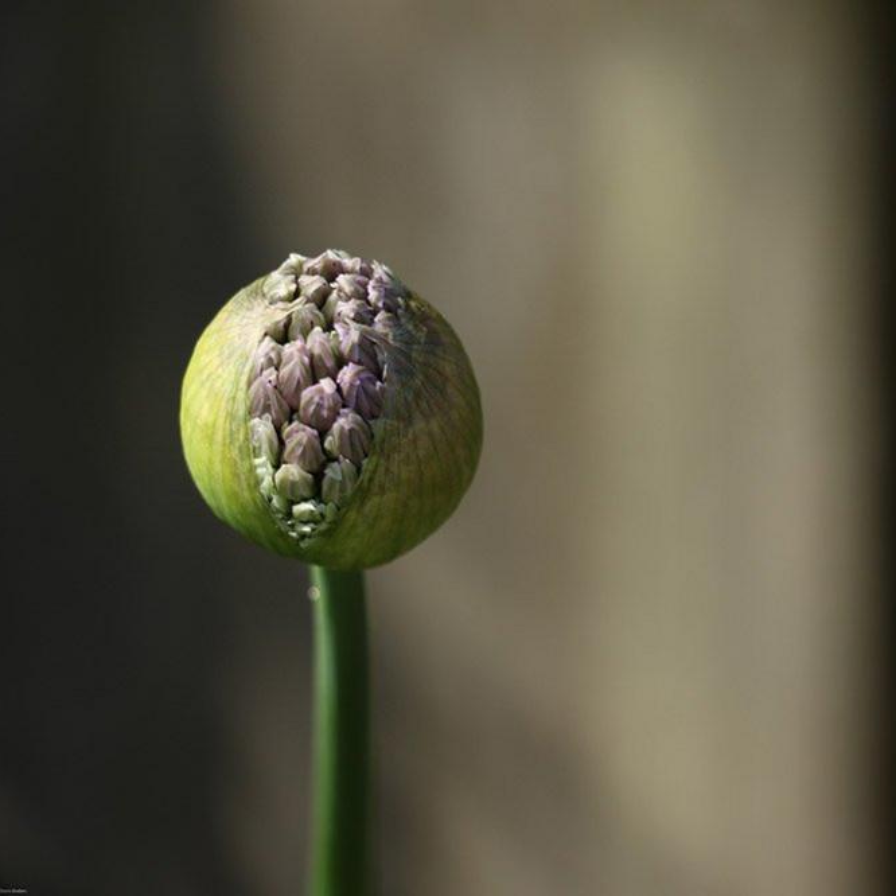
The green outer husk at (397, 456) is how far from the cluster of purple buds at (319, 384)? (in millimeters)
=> 11 mm
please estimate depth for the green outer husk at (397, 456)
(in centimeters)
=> 23.9 cm
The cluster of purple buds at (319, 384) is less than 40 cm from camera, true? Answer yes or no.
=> yes
